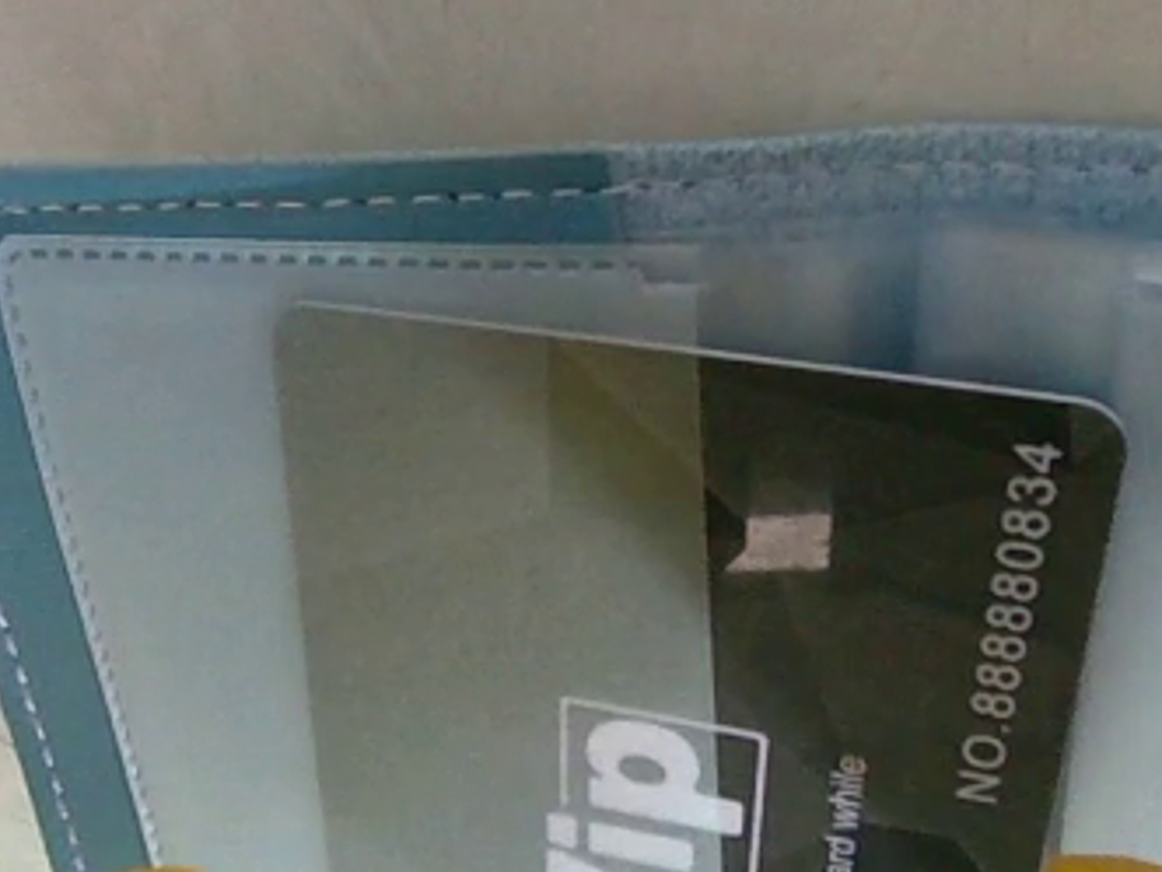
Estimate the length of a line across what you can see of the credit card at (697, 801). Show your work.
Physical span ≈ 5.4 cm
Endpoints: (315, 754), (1045, 844)
Span in pixels = √((1045 − 315)² + (844 − 754)²) = 736 px
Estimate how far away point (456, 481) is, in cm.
9.1
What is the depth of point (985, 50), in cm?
8.3
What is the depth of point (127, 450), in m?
0.098
